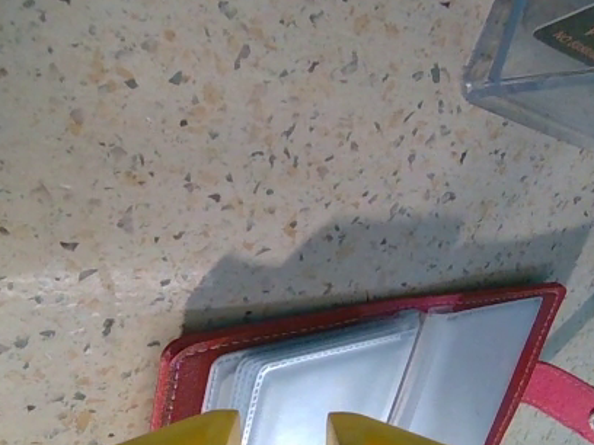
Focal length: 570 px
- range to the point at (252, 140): 0.12 m.
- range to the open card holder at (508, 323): 0.20 m.
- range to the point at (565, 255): 0.22 m.
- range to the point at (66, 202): 0.10 m.
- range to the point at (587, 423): 0.23 m.
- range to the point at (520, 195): 0.19 m.
